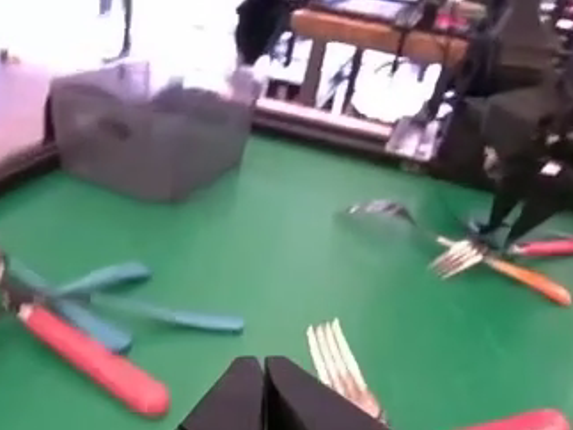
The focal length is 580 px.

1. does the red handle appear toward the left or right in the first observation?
Left
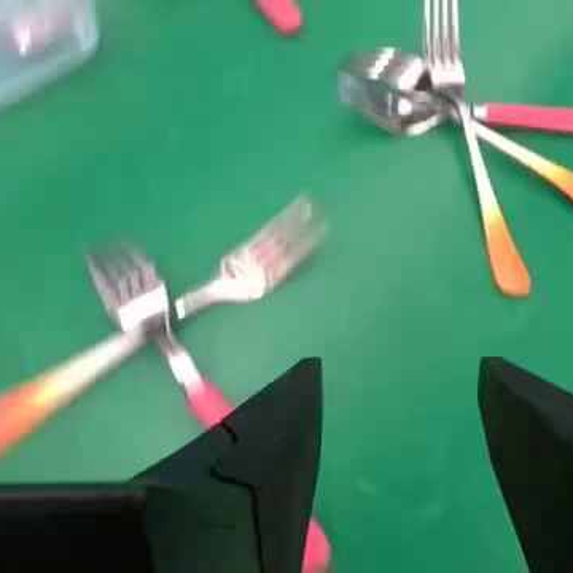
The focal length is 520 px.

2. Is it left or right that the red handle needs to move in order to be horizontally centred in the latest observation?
Left
